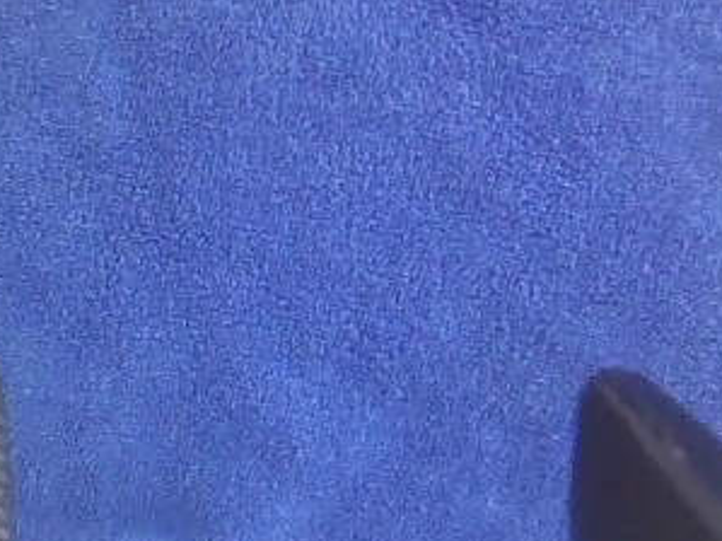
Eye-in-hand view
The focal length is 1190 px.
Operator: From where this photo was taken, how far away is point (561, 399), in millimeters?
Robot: 198 mm
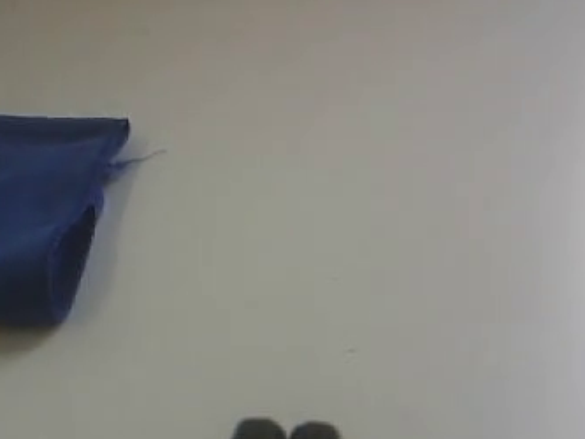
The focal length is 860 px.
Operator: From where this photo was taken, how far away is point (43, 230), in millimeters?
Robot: 385 mm
